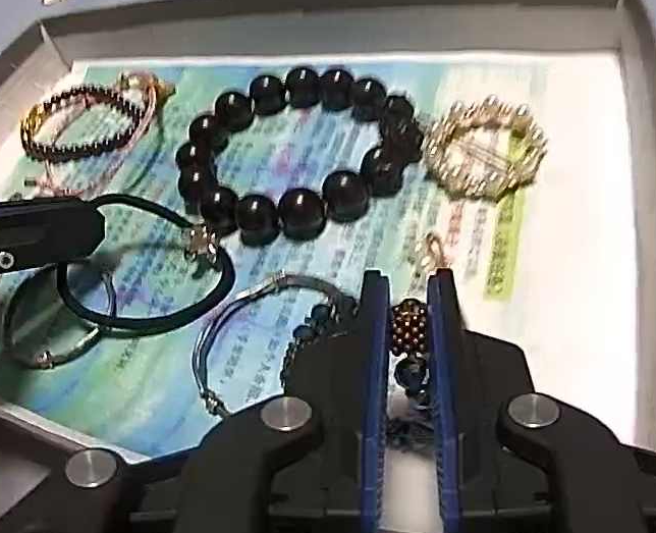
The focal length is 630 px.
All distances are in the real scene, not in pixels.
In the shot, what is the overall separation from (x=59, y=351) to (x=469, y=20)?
0.19 m

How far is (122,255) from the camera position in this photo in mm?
216

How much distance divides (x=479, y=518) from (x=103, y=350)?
0.15m

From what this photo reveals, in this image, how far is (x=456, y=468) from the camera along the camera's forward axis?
75 mm

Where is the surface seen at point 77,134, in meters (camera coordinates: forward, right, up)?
(0.271, -0.118, 0.057)

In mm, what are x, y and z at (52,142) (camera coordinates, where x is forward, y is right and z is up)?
(272, -131, 53)

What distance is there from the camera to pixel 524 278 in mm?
169

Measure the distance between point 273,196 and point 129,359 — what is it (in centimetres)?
7.4

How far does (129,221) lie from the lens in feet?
0.74

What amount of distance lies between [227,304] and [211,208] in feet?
0.12

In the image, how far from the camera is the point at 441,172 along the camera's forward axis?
199 mm

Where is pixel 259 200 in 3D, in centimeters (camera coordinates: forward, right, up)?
(20.4, -2.3, 2.1)

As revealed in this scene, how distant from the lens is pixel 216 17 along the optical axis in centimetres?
26.0

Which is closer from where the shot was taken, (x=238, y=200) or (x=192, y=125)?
(x=238, y=200)

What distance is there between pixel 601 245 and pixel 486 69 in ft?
0.29

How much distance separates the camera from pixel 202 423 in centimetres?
16.9

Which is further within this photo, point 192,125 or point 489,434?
point 192,125

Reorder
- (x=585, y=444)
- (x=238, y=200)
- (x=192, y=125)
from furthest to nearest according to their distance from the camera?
(x=192, y=125), (x=238, y=200), (x=585, y=444)

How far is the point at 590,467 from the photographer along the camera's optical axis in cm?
6.9

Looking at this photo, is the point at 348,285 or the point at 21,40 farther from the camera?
the point at 21,40

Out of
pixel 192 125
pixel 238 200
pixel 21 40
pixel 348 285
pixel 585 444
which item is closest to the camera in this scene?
pixel 585 444

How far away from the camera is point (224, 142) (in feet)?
0.78

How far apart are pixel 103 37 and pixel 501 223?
0.733 ft
